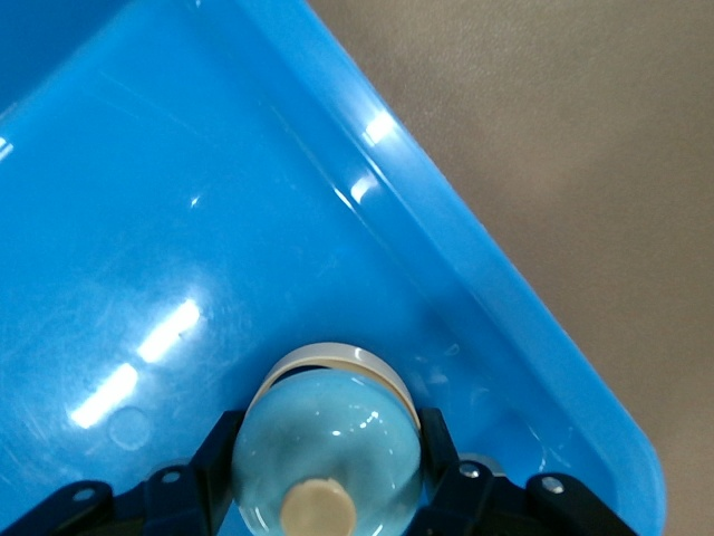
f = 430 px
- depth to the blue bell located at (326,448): 11.6cm
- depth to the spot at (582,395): 12.6cm
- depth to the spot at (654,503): 12.8cm
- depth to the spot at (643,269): 15.4cm
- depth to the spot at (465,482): 10.7cm
